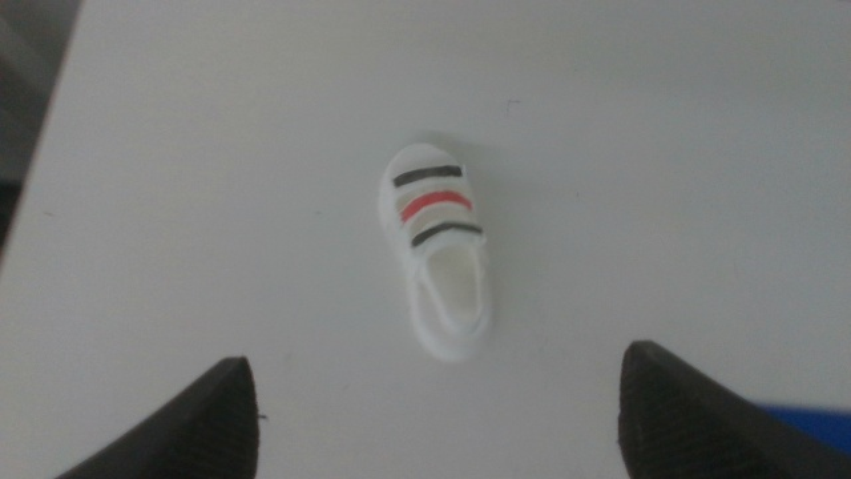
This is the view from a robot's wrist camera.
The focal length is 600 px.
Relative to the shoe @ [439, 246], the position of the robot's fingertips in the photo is lower.
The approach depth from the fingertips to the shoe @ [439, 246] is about 20 centimeters.
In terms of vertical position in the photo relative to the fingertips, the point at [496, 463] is further down.
